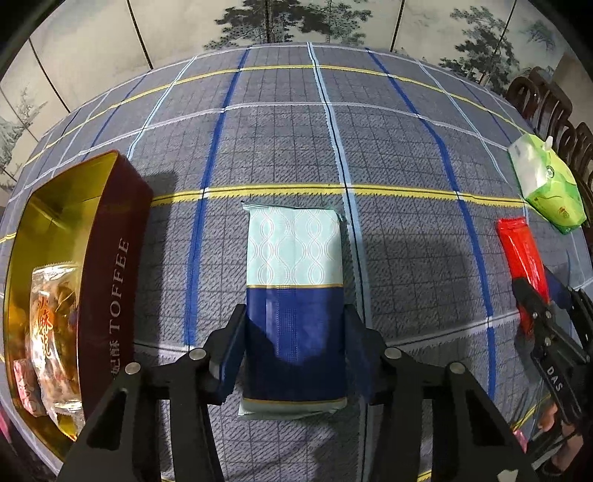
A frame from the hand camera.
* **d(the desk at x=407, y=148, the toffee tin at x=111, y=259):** 24.3 centimeters.
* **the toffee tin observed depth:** 10.5 centimeters.
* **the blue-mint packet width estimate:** 4.7 centimeters.
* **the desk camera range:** 17.3 centimeters.
